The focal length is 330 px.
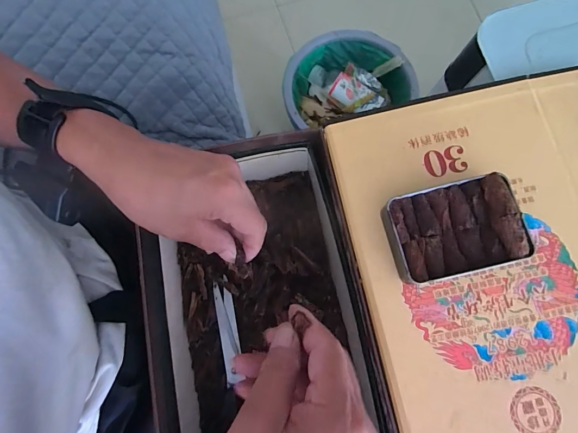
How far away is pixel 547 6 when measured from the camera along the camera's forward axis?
296 millimetres

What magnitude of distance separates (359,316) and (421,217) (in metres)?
0.098

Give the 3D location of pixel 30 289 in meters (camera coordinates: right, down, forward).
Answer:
(-0.190, 0.054, 0.240)

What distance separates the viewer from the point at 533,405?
0.743 ft

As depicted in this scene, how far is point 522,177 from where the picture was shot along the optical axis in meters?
0.261

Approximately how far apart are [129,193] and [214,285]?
0.138 m

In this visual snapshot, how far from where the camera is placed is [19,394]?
22.0cm

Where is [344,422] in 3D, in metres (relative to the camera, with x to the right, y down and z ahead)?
(0.027, 0.101, 0.159)

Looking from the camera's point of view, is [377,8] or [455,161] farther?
[377,8]

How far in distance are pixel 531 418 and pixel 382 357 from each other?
10.4 cm

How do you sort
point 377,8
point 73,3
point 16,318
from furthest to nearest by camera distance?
point 377,8, point 73,3, point 16,318

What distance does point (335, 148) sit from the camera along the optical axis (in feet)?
0.921

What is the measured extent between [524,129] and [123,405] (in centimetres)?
45.5

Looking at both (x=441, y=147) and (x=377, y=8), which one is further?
(x=377, y=8)

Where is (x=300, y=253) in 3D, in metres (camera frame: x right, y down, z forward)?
(0.012, 0.038, 0.334)

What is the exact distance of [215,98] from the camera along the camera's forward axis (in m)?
0.505

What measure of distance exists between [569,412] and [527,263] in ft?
0.338

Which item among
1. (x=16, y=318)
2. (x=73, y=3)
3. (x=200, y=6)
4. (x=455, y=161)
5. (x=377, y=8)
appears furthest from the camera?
(x=377, y=8)

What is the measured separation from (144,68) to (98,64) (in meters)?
0.057

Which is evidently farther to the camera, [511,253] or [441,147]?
[441,147]

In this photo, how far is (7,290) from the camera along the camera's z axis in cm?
22.3

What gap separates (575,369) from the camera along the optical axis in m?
0.230

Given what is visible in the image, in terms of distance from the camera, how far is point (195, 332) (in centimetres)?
32.4
